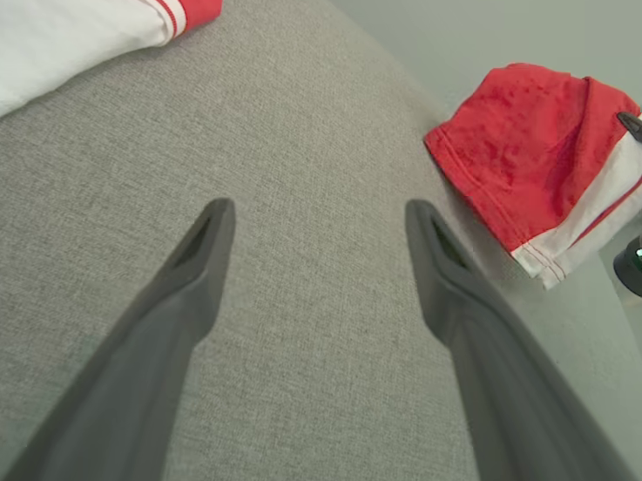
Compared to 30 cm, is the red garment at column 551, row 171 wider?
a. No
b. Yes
a
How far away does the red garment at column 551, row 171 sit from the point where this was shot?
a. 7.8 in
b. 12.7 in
b
